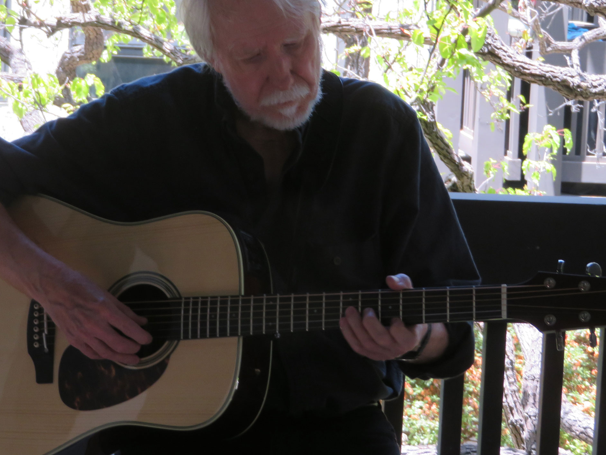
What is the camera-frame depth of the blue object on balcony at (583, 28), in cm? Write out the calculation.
Opposite edges: (567, 40), (595, 25)
True span parallel to the image plane ≈ 22.9 cm
Span in pixels = √((595 - 567)² + (40 - 25)²) = 32 px
Focal length ≈ 800 px
Depth = focal length × true span / span in pixels = 800 × 22.9 / 32 = 572.5 cm
